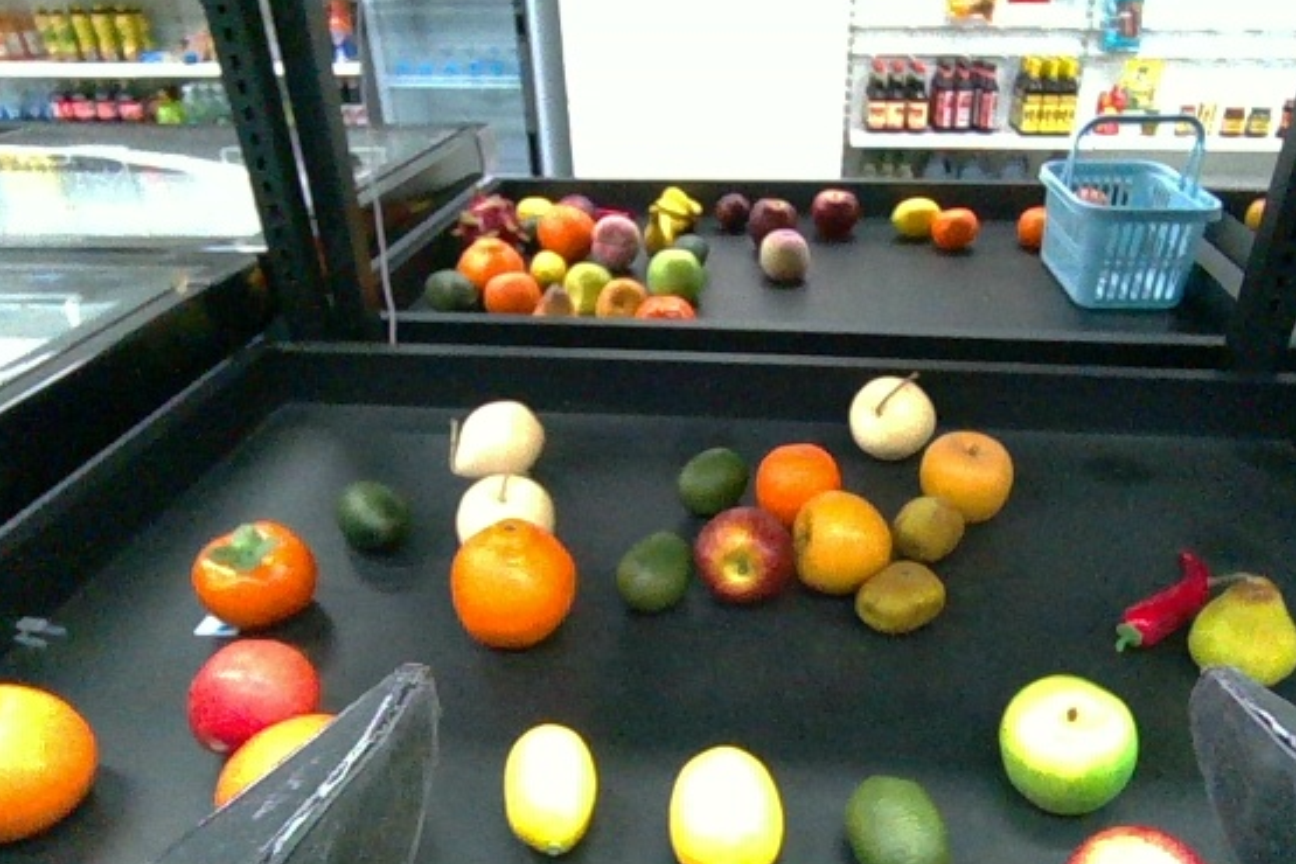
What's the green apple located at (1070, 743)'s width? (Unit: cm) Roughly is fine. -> 8 cm.
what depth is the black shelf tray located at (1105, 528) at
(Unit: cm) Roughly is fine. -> 88 cm.
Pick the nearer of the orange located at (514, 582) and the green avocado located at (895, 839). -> The green avocado.
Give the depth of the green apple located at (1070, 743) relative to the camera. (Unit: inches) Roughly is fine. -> 22 in.
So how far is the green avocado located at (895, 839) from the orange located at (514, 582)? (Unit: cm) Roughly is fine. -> 33 cm.
